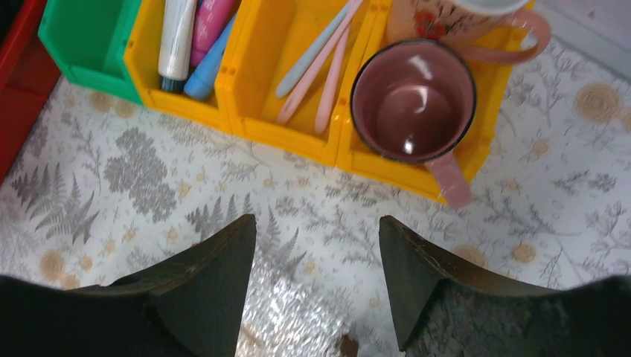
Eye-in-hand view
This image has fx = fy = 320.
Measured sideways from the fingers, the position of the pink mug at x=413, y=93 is 7.6 cm right.
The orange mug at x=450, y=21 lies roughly 15.6 cm from the fingertips.
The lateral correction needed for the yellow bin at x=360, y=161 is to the right.
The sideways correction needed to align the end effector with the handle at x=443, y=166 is 9.1 cm right.
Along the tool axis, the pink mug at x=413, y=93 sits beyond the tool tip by 13.6 cm.
